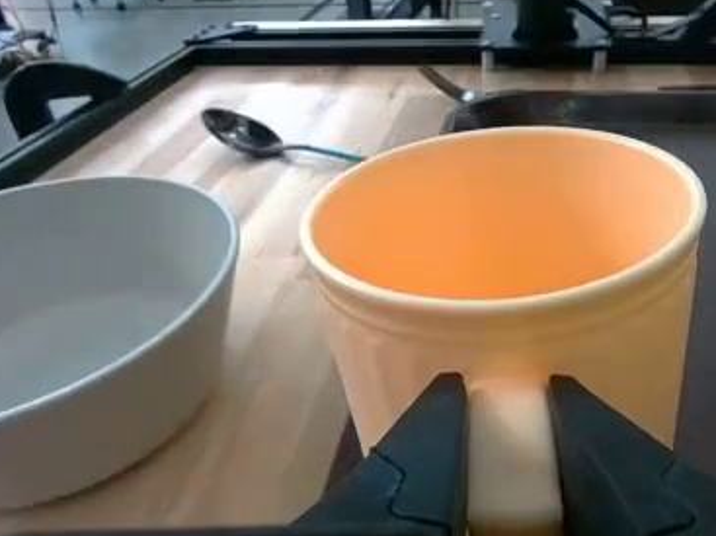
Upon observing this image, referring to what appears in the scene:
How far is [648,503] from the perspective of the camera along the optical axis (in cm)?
5.9

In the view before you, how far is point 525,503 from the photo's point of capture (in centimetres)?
8.2

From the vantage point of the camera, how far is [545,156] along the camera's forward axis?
168mm

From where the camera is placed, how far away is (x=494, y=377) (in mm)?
110

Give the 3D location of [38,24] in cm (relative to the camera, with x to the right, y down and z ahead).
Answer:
(-205.0, -158.2, 456.1)

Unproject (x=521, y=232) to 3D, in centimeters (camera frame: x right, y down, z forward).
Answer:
(4.8, -1.0, 18.0)

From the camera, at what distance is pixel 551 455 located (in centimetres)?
8.8

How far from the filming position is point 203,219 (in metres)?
0.300

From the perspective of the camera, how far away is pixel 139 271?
13.27 inches

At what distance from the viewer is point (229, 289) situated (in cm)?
25.4

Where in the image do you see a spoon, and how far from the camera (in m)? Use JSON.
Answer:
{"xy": [250, 133], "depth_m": 0.502}

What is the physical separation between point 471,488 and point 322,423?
179mm

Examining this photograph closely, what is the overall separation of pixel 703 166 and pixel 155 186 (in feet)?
1.100

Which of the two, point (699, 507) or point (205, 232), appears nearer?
point (699, 507)

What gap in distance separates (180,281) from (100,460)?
11.1cm

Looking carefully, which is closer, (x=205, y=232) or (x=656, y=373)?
(x=656, y=373)

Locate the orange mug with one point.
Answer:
[504, 295]

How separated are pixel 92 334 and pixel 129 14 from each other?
197.35 inches
